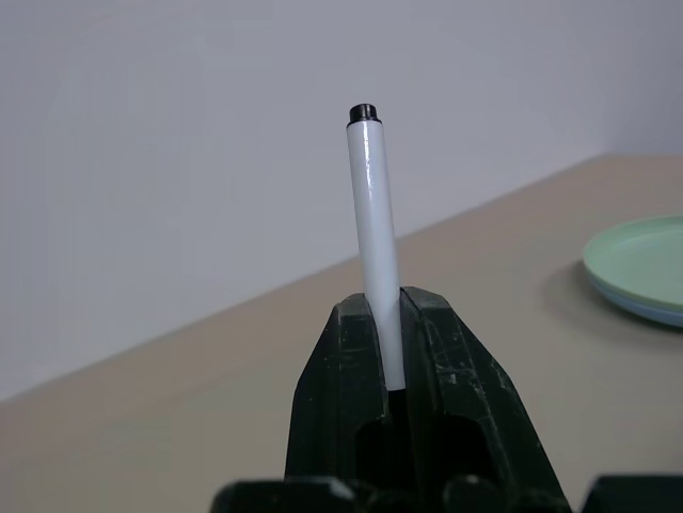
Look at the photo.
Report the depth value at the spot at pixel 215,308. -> 59.4 cm.
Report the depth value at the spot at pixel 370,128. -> 10.0 cm.
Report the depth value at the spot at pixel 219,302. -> 59.4 cm.
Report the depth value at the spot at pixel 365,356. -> 7.0 cm.
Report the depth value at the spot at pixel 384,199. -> 9.6 cm.
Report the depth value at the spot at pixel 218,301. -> 59.3 cm.
